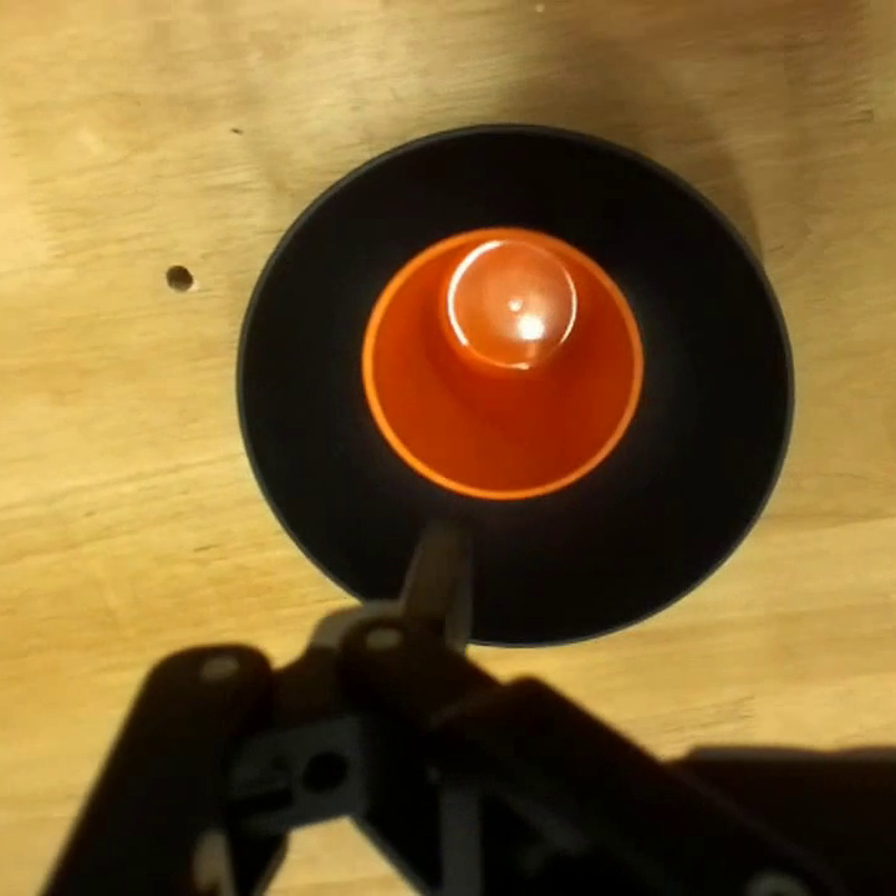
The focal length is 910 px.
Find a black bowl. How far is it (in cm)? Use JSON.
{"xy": [591, 551], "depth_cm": 32.3}
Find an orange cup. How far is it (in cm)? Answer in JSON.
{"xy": [503, 352], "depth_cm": 33.6}
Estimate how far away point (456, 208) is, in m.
0.275
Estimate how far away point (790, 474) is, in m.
0.361
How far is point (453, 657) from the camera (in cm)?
11.2
